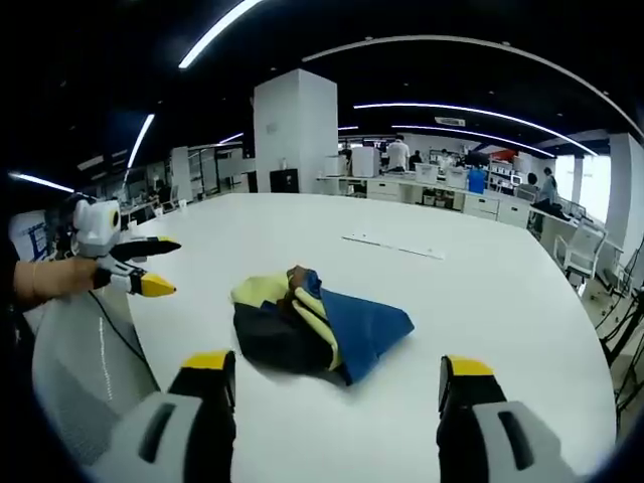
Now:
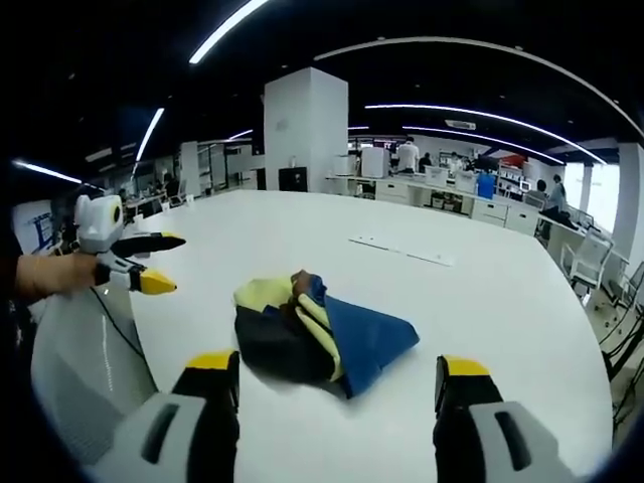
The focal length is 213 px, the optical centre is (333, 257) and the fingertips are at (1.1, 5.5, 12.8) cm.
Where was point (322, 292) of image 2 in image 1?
[318, 285]
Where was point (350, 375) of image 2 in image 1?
[348, 363]
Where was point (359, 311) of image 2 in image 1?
[355, 302]
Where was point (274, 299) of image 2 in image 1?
[271, 295]
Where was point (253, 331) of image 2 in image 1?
[251, 326]
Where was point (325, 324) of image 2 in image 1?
[322, 315]
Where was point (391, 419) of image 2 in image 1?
[391, 405]
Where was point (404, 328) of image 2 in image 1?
[398, 316]
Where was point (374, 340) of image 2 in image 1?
[370, 329]
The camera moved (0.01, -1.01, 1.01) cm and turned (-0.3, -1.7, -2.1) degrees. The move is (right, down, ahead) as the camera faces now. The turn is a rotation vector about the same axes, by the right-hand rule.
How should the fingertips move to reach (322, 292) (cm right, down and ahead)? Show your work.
Same point in image 1: (318, 285)
Lens distortion: small
Corrected for the turn = (318, 285) rotated by (0.3, 1.7, 2.1) degrees = (323, 283)
Shift in y = 283 − 292 = -9 px, too small to triangulate
Depth ≈ 30.3 cm
Right of the camera = (x − centre x) × depth ÷ focal length = (322 − 333) × 30.3 ÷ 213 = -1.6 cm
Down from the camera = (y − centre y) × depth ÷ focal length = (292 − 257) × 30.3 ÷ 213 = 5.0 cm
From the fingertips = (right, down, depth) − fingertips = (-1.6, 5.0, 30.3) − (1.1, 5.5, 12.8) = (-2.7, -0.5, 17.5) cm
If I closed now, would that point be between the fingertips? no
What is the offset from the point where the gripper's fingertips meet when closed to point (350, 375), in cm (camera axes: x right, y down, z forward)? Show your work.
Same point in image 1: (348, 363)
Lens distortion: too large to triangulate
Depth ≈ 19.0 cm
Right of the camera ≈ 1.7 cm
Down from the camera ≈ 11.9 cm
From the fingertips = (right, down, depth) − fingertips = (1.7, 11.9, 19.0) − (1.1, 5.5, 12.8) = (0.6, 6.4, 6.2) cm
If I closed now, would that point be between the fingertips? no
